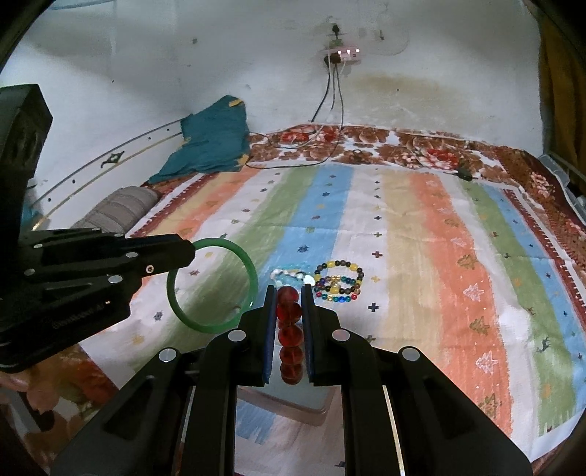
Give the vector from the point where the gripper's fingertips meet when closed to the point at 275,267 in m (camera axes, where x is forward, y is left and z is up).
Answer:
(0.277, 0.032, -0.015)

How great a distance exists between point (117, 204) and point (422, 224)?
36.90 inches

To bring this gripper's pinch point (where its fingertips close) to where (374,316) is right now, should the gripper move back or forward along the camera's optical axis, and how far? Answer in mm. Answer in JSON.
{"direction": "forward", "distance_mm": 167}

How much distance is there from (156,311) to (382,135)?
1029mm

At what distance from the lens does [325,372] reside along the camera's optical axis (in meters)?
0.065

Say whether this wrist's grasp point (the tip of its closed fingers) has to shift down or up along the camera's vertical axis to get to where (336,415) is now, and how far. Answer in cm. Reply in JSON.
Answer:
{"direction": "down", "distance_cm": 15.5}

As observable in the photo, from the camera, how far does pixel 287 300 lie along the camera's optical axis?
0.117 m

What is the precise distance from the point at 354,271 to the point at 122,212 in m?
0.739

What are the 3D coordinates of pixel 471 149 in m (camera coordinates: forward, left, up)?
(0.718, -0.807, 0.404)

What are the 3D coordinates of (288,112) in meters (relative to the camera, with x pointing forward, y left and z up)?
(1.029, 0.019, 0.648)

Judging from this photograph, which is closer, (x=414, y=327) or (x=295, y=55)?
(x=414, y=327)

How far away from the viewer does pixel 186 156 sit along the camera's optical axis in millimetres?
895

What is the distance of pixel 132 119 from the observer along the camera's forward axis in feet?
2.716

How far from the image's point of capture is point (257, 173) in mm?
796

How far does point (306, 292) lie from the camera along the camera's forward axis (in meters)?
0.116

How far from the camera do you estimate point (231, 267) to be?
413 mm

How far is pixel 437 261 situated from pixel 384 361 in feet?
1.221

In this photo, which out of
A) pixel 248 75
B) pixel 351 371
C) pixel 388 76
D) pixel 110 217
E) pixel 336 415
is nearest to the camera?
pixel 351 371

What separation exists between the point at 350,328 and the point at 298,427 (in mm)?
154

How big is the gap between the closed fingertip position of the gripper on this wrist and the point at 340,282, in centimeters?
24.5

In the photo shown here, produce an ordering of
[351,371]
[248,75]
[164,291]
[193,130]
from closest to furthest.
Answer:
1. [351,371]
2. [164,291]
3. [248,75]
4. [193,130]

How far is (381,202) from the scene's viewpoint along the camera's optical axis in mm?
543

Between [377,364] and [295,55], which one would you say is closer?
[377,364]

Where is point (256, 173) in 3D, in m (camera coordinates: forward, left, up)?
(0.789, 0.132, 0.238)

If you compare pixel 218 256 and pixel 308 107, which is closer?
pixel 218 256

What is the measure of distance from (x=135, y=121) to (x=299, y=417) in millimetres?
1330

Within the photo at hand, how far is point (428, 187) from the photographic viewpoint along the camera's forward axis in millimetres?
586
